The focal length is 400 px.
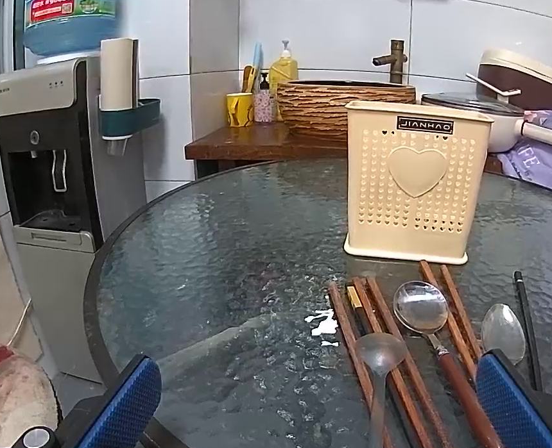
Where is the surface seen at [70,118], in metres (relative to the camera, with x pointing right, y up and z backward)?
(-0.467, 0.238, -0.782)

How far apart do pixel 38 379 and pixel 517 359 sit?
0.491 m

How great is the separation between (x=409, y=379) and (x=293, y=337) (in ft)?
0.307

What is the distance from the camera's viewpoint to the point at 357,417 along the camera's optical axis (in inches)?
8.49

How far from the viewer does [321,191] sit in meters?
0.605

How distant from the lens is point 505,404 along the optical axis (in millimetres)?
81

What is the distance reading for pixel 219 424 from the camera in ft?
0.706

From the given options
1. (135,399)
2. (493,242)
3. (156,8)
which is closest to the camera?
(135,399)

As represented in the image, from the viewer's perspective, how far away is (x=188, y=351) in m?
0.280

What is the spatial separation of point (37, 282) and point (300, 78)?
1.066 metres

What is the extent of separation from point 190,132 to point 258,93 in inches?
11.70

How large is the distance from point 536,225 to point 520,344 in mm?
310

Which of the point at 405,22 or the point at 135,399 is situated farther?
the point at 405,22

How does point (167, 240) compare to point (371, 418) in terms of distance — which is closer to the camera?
point (371, 418)

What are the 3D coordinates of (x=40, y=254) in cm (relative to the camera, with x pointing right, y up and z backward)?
(-65.2, -7.4, -94.1)

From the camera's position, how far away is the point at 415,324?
0.281 meters

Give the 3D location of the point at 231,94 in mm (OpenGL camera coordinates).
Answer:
(-150, 420, -1227)

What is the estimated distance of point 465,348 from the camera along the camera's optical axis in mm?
254

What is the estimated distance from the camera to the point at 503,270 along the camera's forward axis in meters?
0.366

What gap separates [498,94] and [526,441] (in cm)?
105.2

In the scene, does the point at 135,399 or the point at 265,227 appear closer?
the point at 135,399

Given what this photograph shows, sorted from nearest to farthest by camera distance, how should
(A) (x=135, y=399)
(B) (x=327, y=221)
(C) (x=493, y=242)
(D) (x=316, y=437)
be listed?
1. (A) (x=135, y=399)
2. (D) (x=316, y=437)
3. (C) (x=493, y=242)
4. (B) (x=327, y=221)

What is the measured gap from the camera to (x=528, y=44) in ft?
3.494
